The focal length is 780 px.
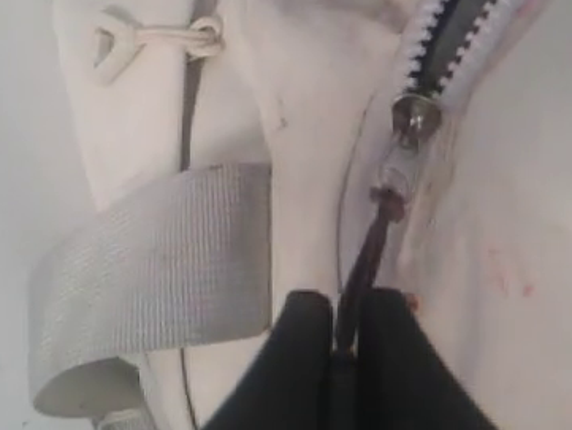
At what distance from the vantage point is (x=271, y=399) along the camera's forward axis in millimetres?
87

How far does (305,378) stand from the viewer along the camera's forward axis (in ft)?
0.300

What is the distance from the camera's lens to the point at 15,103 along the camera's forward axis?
28.6 cm

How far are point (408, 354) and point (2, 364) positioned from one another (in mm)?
213

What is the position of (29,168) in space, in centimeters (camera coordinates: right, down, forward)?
(-9.1, -1.7, 28.5)

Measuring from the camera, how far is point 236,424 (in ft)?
0.270

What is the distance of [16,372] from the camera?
0.278 meters

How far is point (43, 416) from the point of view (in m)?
0.279

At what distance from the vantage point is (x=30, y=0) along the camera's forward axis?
0.954ft

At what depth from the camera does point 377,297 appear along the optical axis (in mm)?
114

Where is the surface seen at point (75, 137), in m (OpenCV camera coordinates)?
(-0.077, -0.029, 0.291)

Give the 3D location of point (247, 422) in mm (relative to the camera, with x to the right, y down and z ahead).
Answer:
(-4, 21, 82)

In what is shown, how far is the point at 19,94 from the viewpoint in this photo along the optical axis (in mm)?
286
